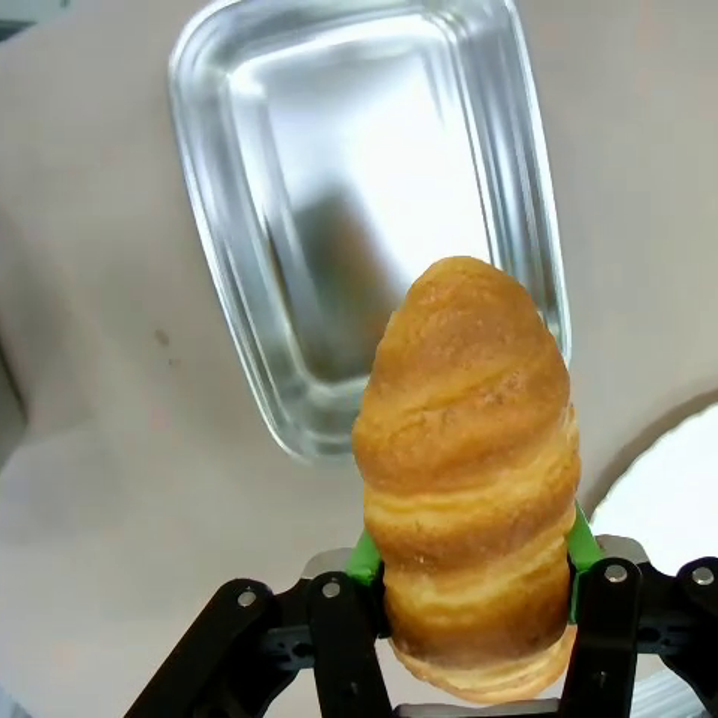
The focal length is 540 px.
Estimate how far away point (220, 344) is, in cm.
24.5
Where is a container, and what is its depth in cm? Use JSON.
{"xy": [347, 193], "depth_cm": 22.8}
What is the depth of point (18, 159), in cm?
18.9
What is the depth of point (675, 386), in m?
0.307
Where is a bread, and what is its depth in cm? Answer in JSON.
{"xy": [471, 464], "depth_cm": 10.5}
